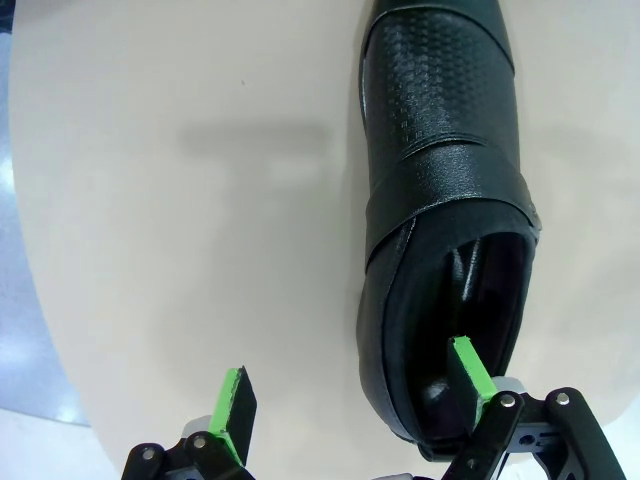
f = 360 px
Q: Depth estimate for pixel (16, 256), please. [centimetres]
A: 100.3 cm
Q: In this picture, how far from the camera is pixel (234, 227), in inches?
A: 7.9 in
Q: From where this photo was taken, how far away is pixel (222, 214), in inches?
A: 7.8 in
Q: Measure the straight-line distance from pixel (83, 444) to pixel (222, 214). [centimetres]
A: 176.7 cm
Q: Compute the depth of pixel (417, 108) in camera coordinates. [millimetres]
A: 134 mm
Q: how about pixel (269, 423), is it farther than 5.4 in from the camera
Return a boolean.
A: true
